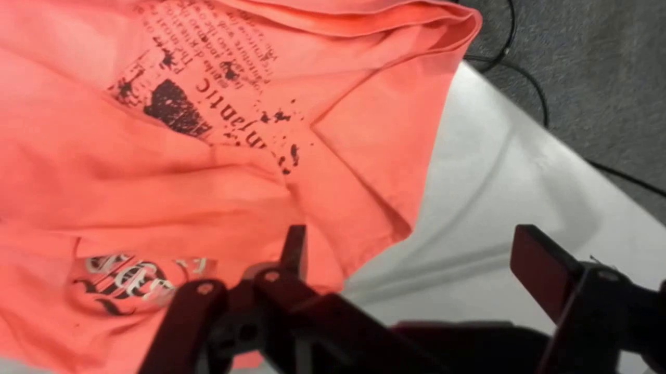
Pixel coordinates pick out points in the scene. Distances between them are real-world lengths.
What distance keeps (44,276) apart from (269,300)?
284 millimetres

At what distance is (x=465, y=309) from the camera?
1.329ft

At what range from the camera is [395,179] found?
0.323 meters

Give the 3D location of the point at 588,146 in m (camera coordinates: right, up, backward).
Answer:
(0.805, 0.132, -1.214)

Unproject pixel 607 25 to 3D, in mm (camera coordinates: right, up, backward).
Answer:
(780, 466, -1093)

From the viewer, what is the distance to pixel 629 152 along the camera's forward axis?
1248 millimetres

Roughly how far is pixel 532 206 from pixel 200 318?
1.188ft

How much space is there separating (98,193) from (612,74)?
136.9cm

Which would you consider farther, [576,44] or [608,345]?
[576,44]

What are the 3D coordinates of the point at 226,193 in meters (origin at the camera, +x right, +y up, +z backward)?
(-0.086, -0.004, -0.304)

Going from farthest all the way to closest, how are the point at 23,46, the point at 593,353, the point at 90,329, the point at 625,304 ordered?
1. the point at 90,329
2. the point at 23,46
3. the point at 625,304
4. the point at 593,353

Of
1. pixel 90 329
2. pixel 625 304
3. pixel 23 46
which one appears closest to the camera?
pixel 625 304

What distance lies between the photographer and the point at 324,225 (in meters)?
0.335

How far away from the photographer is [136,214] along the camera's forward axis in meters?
0.300

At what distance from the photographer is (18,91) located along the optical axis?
0.855ft

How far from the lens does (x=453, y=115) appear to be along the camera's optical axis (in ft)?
1.080

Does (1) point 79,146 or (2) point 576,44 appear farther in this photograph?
(2) point 576,44

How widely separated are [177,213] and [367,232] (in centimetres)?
16.1

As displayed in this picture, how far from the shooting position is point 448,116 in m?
0.329

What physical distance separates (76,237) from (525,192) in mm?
392

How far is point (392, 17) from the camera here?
0.901ft

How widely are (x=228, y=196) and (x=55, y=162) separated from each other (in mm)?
125

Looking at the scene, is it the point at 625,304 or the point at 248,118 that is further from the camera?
the point at 248,118
